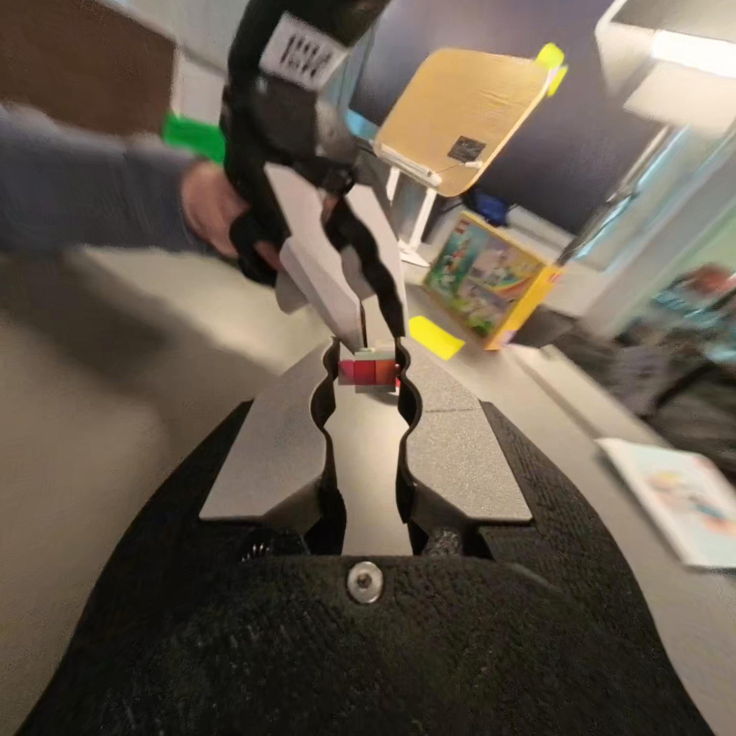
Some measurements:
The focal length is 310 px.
Question: Is the spot at pixel [118, 355] set back farther from the camera than the spot at pixel [366, 350]?
Answer: yes

Question: Tell me the distance from the viewpoint to the spot at pixel [539, 12]. Reply in plain English.
Answer: Estimated at 1242 millimetres.

Question: Tell me the distance from the viewpoint to the spot at pixel [662, 404]. Reply in plain English.
Answer: Approximately 2030 millimetres.

Question: need distance the spot at pixel [662, 404] to the spot at pixel [118, 355]
Reply in plain English.
Answer: About 2796 millimetres.

Question: How much distance separates the camera from the spot at pixel [325, 336]? Reply in plain English.
Answer: Close to 322 millimetres.

Question: the depth at the spot at pixel [144, 204]? Reply in plain English.
Answer: 207 millimetres or so.

Question: Could you tell me how far apart the spot at pixel [325, 336] and the spot at pixel [498, 270] really are? Reply in plain English.
Answer: Roughly 294 millimetres in a straight line.

